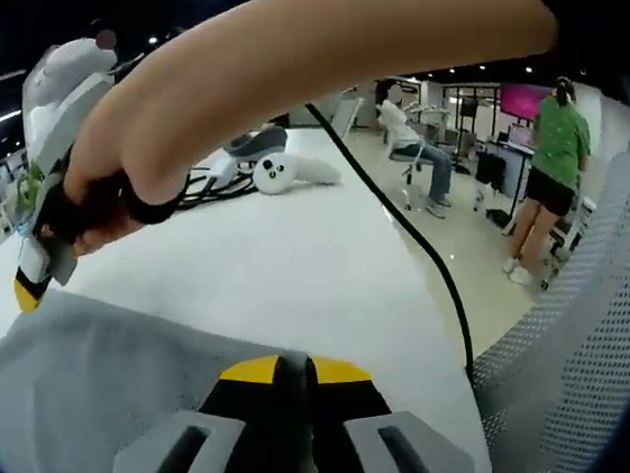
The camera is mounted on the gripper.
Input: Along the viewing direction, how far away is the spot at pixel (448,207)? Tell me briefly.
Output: Estimated at 243.3 cm.
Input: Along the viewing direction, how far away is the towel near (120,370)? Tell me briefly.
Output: Estimated at 9.7 cm.
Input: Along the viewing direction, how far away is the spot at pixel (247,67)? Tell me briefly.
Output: Estimated at 5.5 cm.
